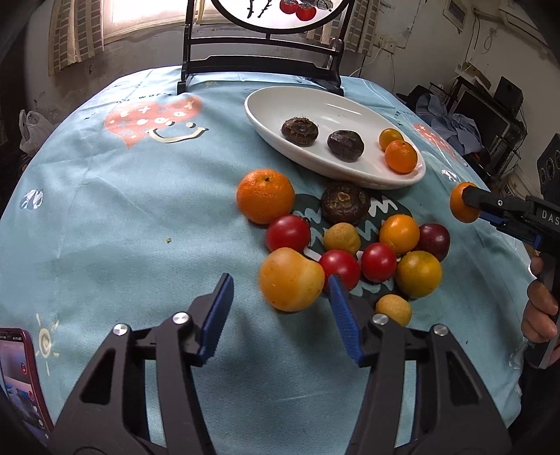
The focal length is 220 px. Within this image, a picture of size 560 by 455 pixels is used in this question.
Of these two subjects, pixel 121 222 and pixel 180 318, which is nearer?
pixel 180 318

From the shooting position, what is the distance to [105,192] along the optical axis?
0.15m

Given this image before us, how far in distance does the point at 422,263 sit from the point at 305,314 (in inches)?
3.75

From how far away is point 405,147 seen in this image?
22.7 centimetres

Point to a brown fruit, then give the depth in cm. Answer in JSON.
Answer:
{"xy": [345, 203], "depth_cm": 17.4}

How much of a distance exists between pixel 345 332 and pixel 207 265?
0.321 feet

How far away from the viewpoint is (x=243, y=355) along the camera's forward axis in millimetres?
107

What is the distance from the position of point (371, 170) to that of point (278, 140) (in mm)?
124

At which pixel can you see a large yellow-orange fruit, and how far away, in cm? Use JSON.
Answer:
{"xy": [291, 291], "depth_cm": 11.0}

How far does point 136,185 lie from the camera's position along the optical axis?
6.58 inches

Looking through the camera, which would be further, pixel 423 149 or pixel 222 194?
pixel 423 149

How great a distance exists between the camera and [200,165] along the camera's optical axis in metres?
0.20

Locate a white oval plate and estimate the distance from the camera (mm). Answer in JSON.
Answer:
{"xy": [266, 116], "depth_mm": 263}

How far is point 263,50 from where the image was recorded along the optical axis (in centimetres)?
80.4

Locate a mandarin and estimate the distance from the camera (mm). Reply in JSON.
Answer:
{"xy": [265, 196], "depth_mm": 151}

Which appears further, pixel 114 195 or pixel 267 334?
pixel 114 195

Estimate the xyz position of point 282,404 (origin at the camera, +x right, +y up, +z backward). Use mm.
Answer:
(2, -105, -91)

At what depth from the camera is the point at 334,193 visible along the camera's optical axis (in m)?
0.18

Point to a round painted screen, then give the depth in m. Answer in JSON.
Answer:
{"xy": [259, 60], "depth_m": 0.375}

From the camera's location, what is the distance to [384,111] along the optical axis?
414mm

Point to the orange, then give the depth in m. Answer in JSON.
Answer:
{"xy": [462, 207], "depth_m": 0.143}

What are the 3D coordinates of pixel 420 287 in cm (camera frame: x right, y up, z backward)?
(10.5, -4.9, -13.1)

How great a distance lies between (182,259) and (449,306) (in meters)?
0.24
